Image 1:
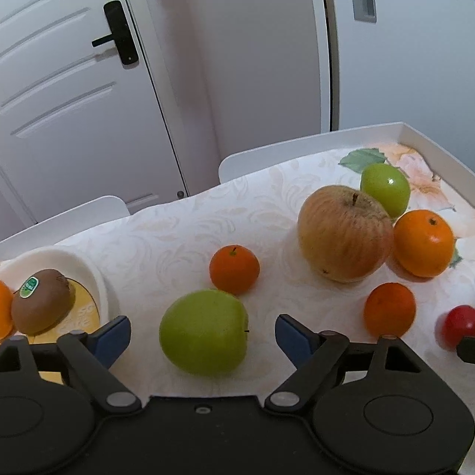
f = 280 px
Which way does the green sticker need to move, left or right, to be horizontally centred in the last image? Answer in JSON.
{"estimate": "right"}
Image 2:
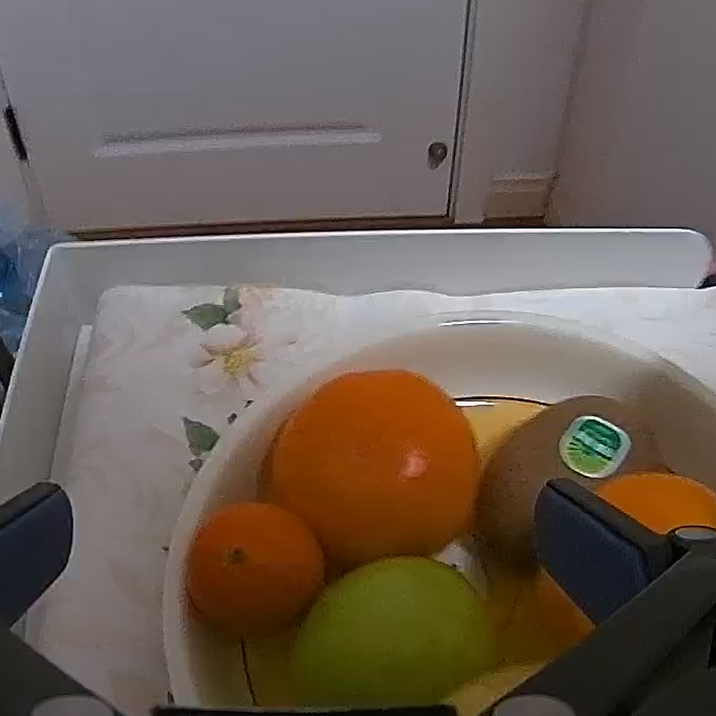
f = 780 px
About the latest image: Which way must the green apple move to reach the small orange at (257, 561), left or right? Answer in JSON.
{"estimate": "left"}
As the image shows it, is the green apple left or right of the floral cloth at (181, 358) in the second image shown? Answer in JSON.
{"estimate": "right"}
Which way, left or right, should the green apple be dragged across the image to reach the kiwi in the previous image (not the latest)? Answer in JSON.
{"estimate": "left"}
